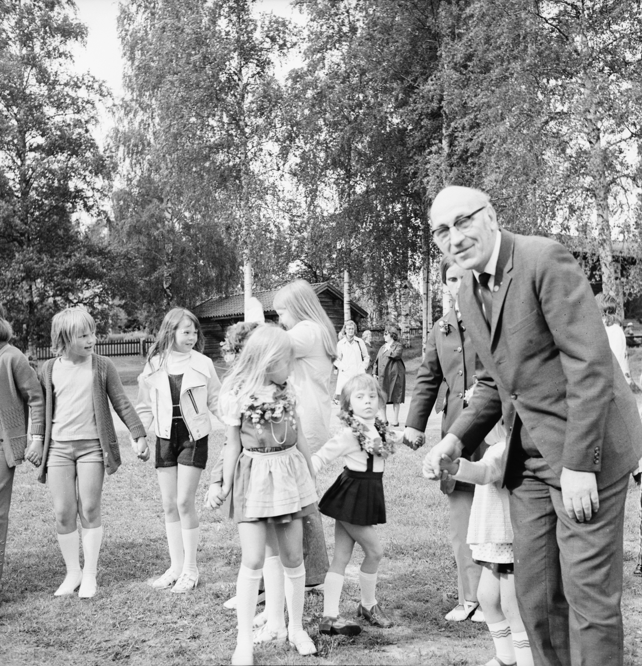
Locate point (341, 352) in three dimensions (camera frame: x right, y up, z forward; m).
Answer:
(0.41, -0.39, 14.21)

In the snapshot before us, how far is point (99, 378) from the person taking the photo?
493 centimetres

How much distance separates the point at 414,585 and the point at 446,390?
146cm

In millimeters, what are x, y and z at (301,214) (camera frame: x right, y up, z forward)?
(-703, 4286, 25438)

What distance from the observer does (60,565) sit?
5371mm

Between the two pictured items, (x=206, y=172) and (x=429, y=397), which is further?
(x=206, y=172)

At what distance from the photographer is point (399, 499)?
7281mm

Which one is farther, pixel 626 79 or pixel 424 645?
pixel 626 79

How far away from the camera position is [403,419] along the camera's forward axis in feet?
48.2

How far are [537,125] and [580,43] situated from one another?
2.70 meters

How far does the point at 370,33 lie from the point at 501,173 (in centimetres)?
766

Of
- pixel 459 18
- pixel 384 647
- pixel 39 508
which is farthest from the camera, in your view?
pixel 459 18

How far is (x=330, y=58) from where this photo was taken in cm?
2409

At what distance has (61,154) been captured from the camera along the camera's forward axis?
27250mm

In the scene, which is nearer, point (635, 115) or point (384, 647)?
point (384, 647)

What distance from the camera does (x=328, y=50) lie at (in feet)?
78.6

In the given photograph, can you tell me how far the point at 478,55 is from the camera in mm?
20531

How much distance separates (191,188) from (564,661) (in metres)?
24.0

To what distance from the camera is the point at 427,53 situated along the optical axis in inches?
926

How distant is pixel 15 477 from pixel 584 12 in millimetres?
18644

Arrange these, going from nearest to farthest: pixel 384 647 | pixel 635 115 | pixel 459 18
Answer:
pixel 384 647, pixel 635 115, pixel 459 18

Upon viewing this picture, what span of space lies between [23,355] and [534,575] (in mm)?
3729

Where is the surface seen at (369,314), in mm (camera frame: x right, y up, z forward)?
(3047, 1173, 44375)
